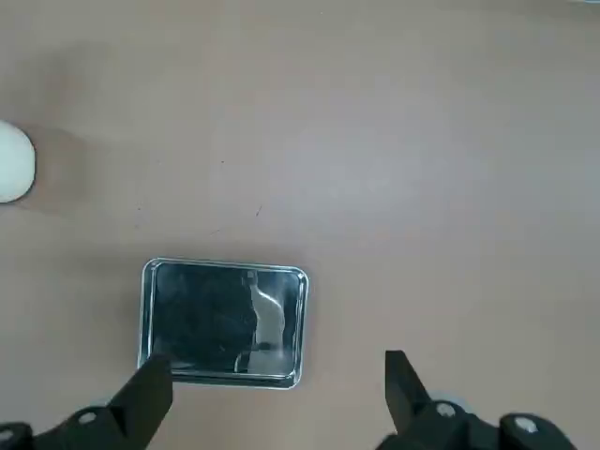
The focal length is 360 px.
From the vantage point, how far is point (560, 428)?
629 mm

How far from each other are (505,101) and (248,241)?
1.590ft

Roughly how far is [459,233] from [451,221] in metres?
0.025

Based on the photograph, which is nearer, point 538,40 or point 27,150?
point 27,150

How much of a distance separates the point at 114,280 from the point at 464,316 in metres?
0.585

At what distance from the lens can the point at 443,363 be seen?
24.28 inches

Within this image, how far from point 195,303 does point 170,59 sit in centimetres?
39.3

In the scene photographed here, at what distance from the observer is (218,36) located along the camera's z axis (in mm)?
576

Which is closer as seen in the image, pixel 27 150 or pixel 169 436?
pixel 27 150

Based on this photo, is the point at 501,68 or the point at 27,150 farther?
the point at 501,68

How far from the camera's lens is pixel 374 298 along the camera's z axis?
23.91 inches

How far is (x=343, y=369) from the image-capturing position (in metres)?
0.611

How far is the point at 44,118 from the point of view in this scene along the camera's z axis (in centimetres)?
57.0

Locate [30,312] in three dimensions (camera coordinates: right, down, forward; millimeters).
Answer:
(-438, 139, 582)

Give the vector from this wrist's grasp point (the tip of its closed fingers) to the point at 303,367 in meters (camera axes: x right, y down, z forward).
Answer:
(0.012, 0.181, 0.452)

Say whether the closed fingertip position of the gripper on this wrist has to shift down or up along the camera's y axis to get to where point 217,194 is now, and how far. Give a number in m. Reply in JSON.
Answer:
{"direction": "up", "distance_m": 0.107}

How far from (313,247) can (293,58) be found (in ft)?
1.006

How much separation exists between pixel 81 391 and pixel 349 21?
74.6cm

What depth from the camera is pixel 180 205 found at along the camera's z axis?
0.587 m

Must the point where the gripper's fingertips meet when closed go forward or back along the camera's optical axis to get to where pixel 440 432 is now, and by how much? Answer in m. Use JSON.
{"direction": "back", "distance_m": 0.069}

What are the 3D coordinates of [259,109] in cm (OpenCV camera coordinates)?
(-6.8, -18.9, 58.4)

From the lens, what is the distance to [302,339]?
0.604 meters

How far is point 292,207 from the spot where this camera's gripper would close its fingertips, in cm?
44.8

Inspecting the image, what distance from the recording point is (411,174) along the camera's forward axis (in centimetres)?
59.9

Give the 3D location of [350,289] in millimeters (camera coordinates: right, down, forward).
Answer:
(81, 104, 605)
